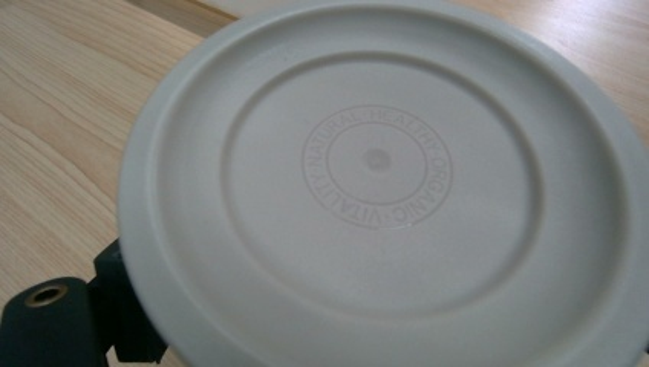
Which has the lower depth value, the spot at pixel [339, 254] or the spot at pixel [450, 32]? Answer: spot at pixel [339, 254]
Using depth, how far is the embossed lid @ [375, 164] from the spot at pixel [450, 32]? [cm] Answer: 4.7
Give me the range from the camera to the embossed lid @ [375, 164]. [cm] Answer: 8.2
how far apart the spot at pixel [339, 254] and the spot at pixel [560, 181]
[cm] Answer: 5.5
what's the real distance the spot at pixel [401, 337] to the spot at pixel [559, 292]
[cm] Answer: 3.2
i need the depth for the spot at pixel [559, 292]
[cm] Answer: 6.4
